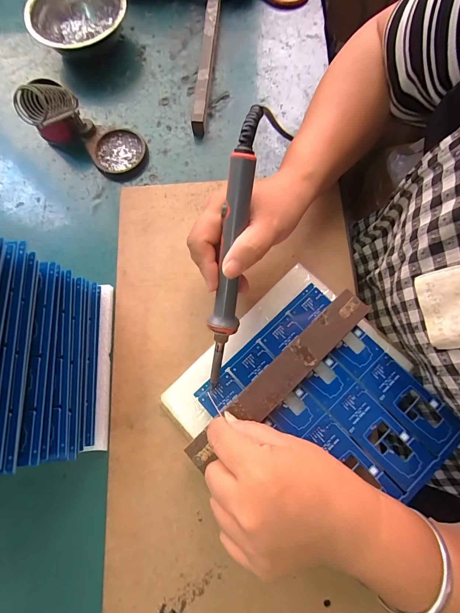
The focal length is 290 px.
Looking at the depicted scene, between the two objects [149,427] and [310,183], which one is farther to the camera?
[149,427]

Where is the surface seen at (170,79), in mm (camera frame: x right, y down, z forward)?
(-80, -304, 393)

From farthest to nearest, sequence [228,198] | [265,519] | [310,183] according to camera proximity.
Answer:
[310,183], [228,198], [265,519]

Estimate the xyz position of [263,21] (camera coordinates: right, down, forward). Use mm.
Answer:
(45, -382, 394)

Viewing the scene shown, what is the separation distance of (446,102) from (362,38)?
4.97 inches

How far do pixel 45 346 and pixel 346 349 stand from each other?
0.270 metres

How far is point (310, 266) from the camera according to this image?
328mm

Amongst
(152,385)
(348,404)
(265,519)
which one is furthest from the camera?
(152,385)

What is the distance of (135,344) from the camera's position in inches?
12.49

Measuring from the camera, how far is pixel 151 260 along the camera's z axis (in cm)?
34.0

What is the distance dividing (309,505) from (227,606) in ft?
0.571

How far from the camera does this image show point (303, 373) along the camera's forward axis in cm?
26.7

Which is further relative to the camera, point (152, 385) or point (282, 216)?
point (152, 385)

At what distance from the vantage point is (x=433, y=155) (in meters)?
0.225

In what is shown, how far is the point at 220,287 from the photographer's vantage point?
0.237m

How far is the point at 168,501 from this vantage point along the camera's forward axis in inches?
11.02

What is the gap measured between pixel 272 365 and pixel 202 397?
7.4cm

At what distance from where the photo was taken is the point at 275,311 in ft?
1.018

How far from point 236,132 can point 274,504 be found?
392 millimetres

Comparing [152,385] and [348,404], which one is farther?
[152,385]

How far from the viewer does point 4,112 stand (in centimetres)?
39.6

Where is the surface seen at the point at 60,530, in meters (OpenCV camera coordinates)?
(-0.185, 0.245, 0.322)

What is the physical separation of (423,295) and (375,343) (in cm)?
7.4
